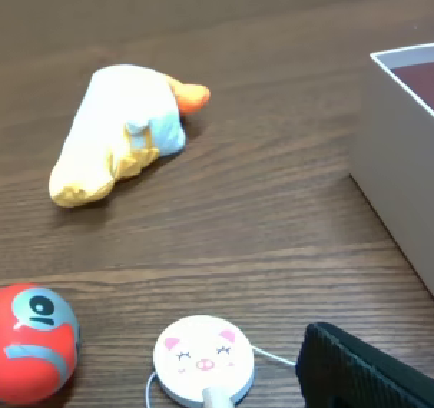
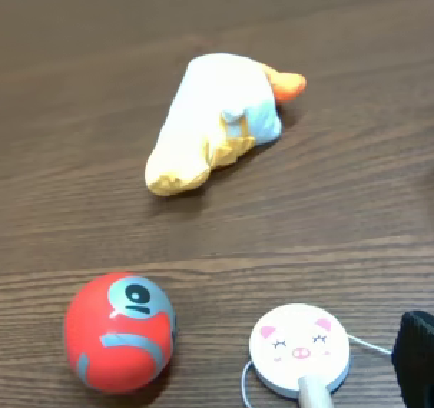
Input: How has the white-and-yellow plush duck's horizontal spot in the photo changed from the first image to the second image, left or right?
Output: Right.
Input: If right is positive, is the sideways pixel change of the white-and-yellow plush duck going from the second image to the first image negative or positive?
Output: Negative.
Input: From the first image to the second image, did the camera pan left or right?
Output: Left.
